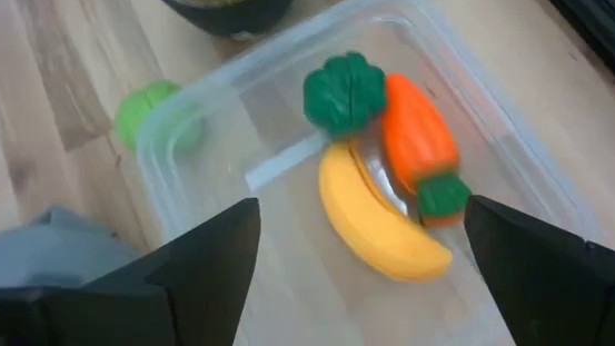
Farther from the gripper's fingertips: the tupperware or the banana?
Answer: The tupperware
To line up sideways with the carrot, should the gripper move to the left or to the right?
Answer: Right
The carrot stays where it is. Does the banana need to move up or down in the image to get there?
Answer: Up
